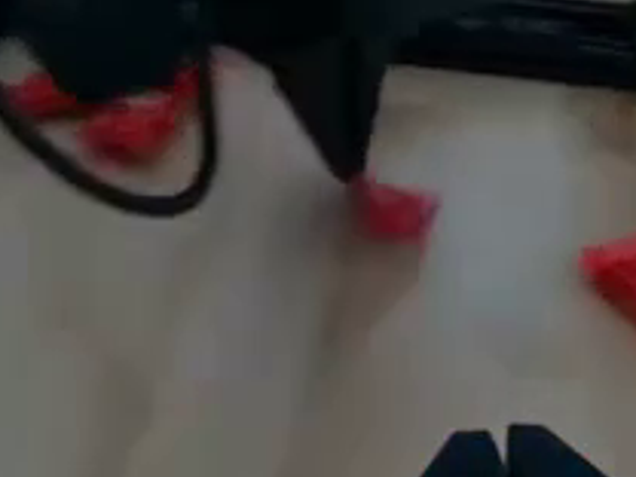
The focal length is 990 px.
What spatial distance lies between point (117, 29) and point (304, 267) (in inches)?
5.28

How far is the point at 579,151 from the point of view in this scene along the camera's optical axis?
46.6 cm

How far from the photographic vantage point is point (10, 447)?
303mm

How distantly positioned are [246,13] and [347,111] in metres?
0.056

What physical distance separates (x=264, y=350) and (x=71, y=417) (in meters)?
0.068

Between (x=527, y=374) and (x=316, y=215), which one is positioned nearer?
(x=527, y=374)

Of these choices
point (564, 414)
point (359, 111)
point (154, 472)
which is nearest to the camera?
point (154, 472)

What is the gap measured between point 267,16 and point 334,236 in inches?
4.85

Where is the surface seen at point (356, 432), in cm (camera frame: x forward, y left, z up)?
(31.1, -1.2, -6.1)

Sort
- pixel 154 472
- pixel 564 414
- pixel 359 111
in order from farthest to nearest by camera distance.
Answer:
pixel 359 111, pixel 564 414, pixel 154 472

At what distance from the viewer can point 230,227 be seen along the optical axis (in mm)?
404

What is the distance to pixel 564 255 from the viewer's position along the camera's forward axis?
1.298ft

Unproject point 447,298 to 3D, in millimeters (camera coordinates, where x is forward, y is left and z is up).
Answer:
(370, -49, -23)

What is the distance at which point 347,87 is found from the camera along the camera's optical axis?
0.332 metres

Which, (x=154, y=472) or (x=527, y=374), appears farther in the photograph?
(x=527, y=374)

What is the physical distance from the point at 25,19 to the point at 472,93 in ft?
0.930

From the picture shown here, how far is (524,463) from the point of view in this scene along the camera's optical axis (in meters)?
0.093

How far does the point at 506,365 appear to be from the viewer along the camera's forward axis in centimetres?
34.0

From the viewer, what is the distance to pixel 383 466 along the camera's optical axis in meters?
0.301

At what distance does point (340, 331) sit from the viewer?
0.352m

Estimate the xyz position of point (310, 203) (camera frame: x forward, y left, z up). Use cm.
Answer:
(41.9, 0.3, 1.4)

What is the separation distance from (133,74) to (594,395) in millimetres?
180

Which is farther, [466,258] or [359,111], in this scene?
[466,258]
